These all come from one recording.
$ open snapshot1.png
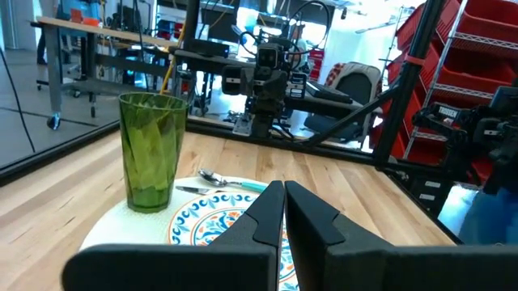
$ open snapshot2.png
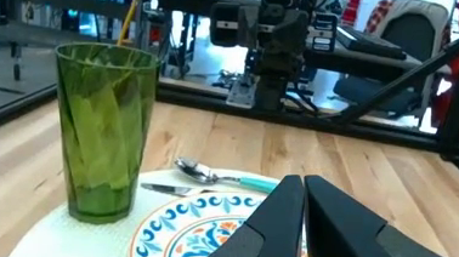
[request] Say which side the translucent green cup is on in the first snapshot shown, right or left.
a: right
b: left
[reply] b
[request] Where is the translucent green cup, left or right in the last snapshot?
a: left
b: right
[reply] a
